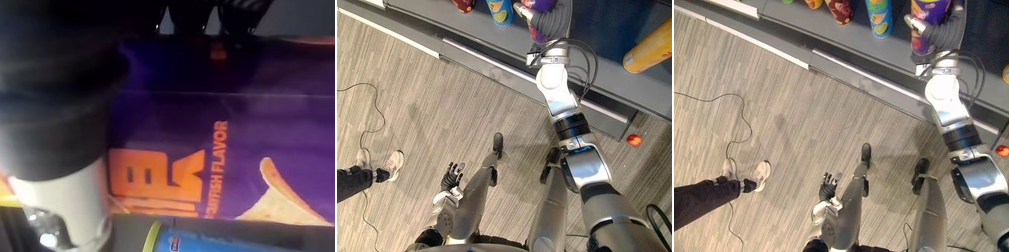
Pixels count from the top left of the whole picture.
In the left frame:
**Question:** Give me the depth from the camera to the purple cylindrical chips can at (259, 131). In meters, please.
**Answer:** The purple cylindrical chips can at (259, 131) sits about 0.071 m away.

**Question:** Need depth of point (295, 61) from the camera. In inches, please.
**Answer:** Maybe 3.0 in.

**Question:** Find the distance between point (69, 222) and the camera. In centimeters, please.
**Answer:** 6.8 cm or so.

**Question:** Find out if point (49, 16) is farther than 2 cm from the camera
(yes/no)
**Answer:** yes

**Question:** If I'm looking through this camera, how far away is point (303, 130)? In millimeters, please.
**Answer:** It's roughly 72 mm from the lens.

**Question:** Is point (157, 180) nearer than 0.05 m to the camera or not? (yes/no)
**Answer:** no

